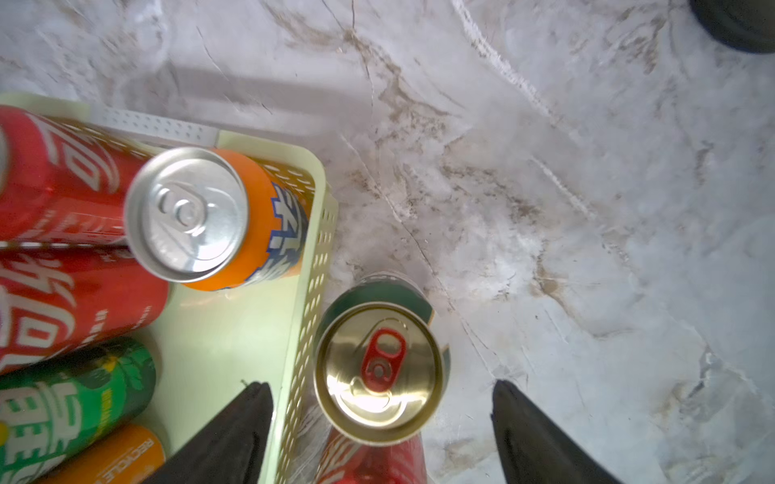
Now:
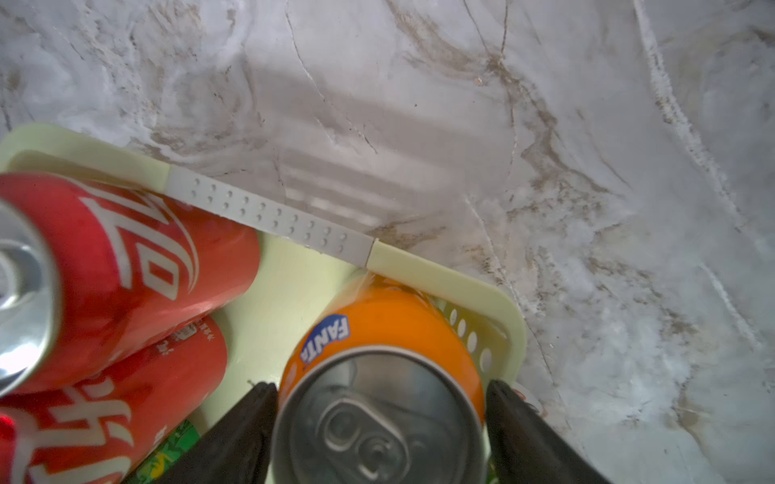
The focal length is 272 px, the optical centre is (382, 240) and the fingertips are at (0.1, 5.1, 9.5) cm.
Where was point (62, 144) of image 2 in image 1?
[24, 102]
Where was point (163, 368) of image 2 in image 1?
[110, 277]
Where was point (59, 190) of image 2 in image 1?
[13, 109]
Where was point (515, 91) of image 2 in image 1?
[367, 53]
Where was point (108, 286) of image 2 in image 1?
[38, 158]
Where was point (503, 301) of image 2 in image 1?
[308, 157]
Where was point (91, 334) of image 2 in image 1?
[27, 187]
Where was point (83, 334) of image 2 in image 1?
[21, 186]
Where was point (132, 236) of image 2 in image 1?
[60, 138]
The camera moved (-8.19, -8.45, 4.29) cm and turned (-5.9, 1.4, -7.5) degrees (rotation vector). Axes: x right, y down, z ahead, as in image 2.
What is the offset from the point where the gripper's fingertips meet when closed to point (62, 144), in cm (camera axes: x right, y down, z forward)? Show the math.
Match in image 1: (24, 102)
Lens distortion: small
Without the rotation = (24, 102) rotated by (5.9, -1.4, 7.5) degrees = (4, 7)
Disparity in y = 7 - 144 = -137 px
Pixels from centre = 7 - 240 = -233 px
Depth = (focal length * move down - pixels from centre * move ahead) / disparity = (272 * (-8.45) - (-233) * 4.29) / (-137) = (-2298.4 - (-999.57)) / (-137) = -1298.83 / (-137) = 9.5 cm
Right of the camera ~ -11.2 cm
Down from the camera ~ -3.1 cm
Offset = (right, down, depth) - fingertips = (-11.2, -3.1, 9.5) - (0.1, 5.1, 9.5) = (-11.3, -8.2, 0.0) cm
Is that point where the fingertips would close? no
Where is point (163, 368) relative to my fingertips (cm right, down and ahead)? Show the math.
Match in image 1: (110, 277)
Lens distortion: small
Without the rotation = (110, 277) rotated by (5.9, -1.4, 7.5) degrees = (96, 212)
Disparity in y = 212 - 368 = -156 px
Pixels from centre = 212 - 240 = -28 px
Depth = (focal length * move down - pixels from centre * move ahead) / disparity = (272 * (-8.45) - (-28) * 4.29) / (-156) = (-2298.4 - (-120.12)) / (-156) = -2178.28 / (-156) = 14.0 cm
Right of the camera ~ -11.3 cm
Down from the camera ~ 6.1 cm
Offset = (right, down, depth) - fingertips = (-11.3, 6.1, 14.0) - (0.1, 5.1, 9.5) = (-11.4, 1.0, 4.5) cm
Is that point where the fingertips would close? no
